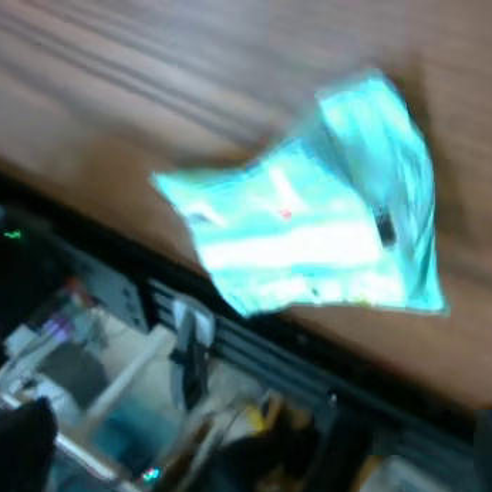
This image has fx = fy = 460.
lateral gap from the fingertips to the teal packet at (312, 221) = 1.6 cm right
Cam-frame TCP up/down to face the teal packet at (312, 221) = up
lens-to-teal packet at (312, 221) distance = 15.6 cm
